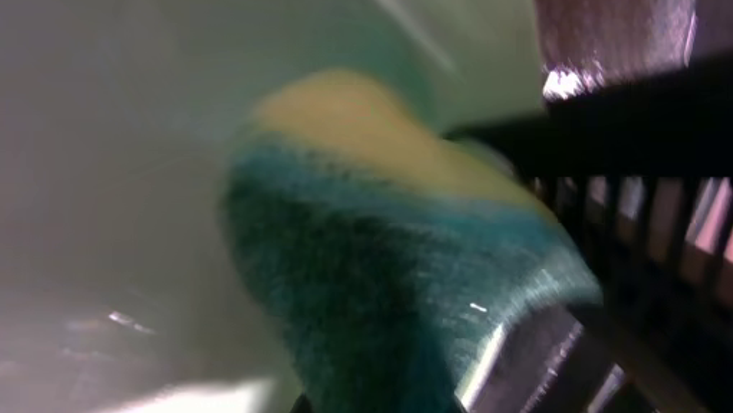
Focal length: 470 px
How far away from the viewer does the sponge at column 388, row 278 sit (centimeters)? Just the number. 6.9
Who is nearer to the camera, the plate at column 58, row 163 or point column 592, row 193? plate at column 58, row 163
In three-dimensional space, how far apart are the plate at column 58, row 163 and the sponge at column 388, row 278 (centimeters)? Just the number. 4.6
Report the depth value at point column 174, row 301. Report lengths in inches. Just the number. 3.1
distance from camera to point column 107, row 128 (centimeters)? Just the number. 6.1
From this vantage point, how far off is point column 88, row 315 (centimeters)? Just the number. 7.1
